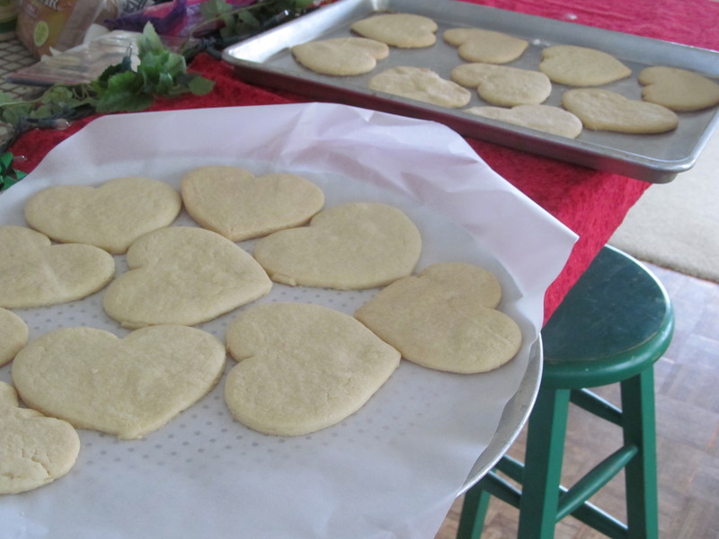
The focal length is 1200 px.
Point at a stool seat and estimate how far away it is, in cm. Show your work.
Position in the image: (607, 325)
Opposite edges: (553, 386), (652, 273)
Apparent size = √((652 − 553)² + (386 − 273)²) = 150 px
True size ≈ 22.0 cm
Depth = focal length × true size / apparent size = 1200 × 22.0 / 150 = 176.0 cm
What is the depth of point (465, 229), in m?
1.525
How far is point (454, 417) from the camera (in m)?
1.267
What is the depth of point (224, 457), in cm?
121.7
